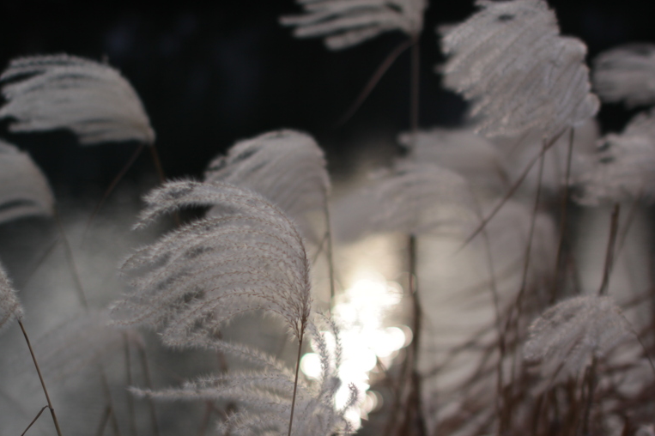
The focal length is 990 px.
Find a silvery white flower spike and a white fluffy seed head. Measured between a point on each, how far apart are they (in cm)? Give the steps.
Silvery white flower spike: at (275, 414), depth ~ 100.2 cm
White fluffy seed head: at (215, 266), depth ~ 97.0 cm
Offset across the image ~ 16.0 cm
Depth offset = 100.2 - 97.0 = 3.2 cm
Distance = sqrt(offset across the image**2 + depth offset**2) = sqrt(16.0**2 + 3.2**2) = 16.3 cm
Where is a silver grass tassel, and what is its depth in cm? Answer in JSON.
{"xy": [73, 99], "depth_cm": 145.0}
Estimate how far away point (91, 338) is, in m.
1.36
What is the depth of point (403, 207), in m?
1.50
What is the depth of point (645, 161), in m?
1.52
